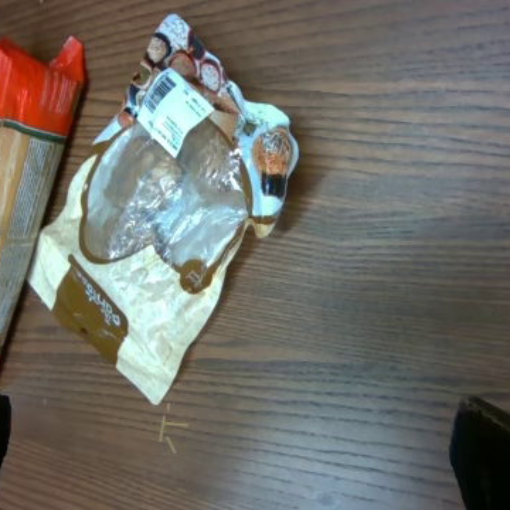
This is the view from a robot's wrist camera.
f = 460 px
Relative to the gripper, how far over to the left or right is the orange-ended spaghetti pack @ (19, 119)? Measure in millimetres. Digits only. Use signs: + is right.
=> -140
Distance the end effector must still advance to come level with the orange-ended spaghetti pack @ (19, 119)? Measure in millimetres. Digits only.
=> 241
